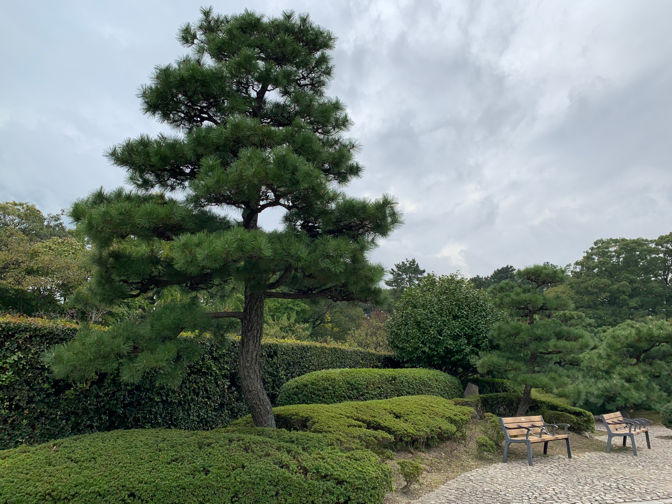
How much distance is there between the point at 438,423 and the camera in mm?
5934

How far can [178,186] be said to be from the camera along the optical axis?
517cm

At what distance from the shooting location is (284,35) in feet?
17.5

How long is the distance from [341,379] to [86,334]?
15.1 ft

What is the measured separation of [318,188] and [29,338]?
144 inches

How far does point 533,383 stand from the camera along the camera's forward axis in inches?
277

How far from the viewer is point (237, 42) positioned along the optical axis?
5219 mm

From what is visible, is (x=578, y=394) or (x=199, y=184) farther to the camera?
(x=578, y=394)

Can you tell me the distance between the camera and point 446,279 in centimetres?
1124

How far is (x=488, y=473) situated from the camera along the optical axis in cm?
488

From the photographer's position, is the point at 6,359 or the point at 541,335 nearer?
the point at 6,359

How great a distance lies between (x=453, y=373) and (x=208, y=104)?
898 cm

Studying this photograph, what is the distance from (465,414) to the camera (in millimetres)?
6742

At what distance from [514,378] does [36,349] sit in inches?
286

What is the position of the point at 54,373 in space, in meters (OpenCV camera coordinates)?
(-2.77, 1.19, 3.92)

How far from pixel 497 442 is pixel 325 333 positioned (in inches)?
800

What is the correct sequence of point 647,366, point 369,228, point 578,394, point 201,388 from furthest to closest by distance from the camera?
point 647,366, point 578,394, point 201,388, point 369,228

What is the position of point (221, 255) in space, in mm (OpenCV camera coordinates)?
(-1038, 28, 3611)

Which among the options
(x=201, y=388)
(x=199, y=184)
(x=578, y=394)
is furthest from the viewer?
(x=578, y=394)

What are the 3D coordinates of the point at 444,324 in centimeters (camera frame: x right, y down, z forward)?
(278, 187, 1025)

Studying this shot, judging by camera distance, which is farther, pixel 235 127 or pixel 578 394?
pixel 578 394

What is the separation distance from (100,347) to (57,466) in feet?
3.16

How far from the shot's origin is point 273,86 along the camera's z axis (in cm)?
543
